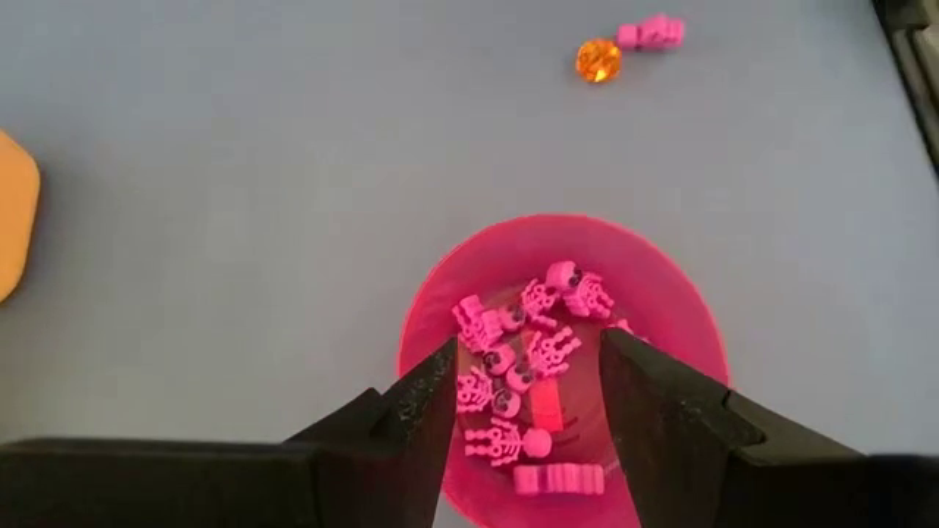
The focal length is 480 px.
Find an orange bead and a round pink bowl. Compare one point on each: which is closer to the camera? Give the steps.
Orange bead: at (597, 53), depth ~ 25.7 cm
Round pink bowl: at (506, 255), depth ~ 20.0 cm
Compare the depths: 20.0 < 25.7
Closer: round pink bowl
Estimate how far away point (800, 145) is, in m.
0.254
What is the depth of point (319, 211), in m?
0.233
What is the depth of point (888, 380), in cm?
21.8
